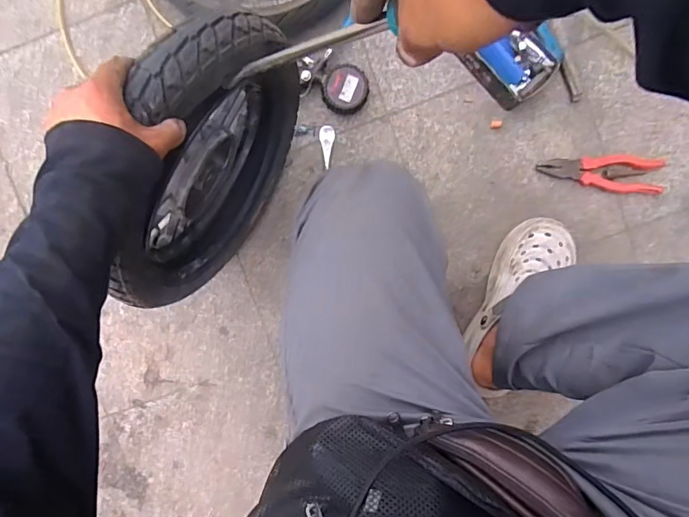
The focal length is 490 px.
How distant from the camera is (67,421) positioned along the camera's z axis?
32.3 cm

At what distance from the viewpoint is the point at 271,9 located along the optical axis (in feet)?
2.341

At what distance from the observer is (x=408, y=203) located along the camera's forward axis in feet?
1.767

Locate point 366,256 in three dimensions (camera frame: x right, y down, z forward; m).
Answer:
(0.021, -0.001, 0.496)

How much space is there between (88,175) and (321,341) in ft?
0.837

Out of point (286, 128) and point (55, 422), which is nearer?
point (55, 422)

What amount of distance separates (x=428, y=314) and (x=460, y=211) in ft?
1.159

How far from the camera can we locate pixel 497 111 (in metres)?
0.812

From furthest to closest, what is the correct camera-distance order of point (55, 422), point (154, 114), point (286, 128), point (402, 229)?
point (286, 128) > point (402, 229) > point (154, 114) > point (55, 422)

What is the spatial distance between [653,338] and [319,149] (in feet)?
1.695

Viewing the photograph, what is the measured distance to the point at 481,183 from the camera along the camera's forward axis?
81.1 centimetres

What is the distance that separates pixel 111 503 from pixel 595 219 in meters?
0.929

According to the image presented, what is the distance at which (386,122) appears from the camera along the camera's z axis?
31.63 inches

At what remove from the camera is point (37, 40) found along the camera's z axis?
78.6 cm

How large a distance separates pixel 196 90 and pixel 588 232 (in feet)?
2.128

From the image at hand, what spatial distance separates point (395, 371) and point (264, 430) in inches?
16.36

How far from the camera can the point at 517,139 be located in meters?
0.816

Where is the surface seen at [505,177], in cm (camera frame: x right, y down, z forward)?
(25.3, -12.5, 81.6)

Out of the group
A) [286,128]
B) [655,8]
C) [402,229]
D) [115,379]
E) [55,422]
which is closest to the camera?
[655,8]

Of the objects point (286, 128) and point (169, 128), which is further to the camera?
point (286, 128)

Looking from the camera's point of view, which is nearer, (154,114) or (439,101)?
(154,114)

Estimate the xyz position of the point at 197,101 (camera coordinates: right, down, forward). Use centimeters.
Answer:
(-14.1, -14.8, 47.8)

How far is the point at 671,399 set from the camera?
17.25 inches
